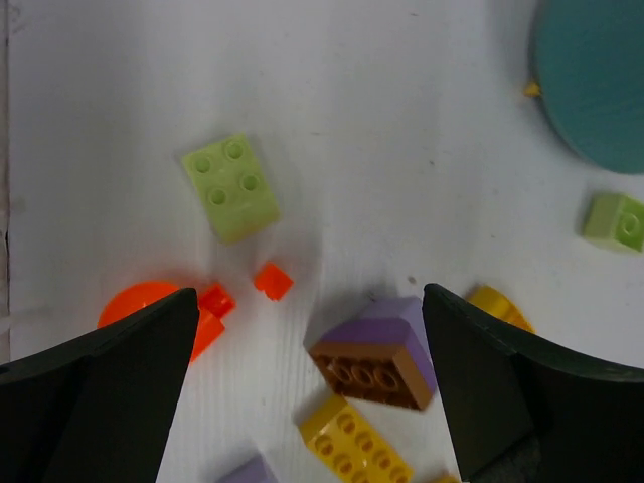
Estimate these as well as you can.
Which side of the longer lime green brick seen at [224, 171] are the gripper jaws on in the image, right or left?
right

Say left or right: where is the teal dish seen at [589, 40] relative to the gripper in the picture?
right

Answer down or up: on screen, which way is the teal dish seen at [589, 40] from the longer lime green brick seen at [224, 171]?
up

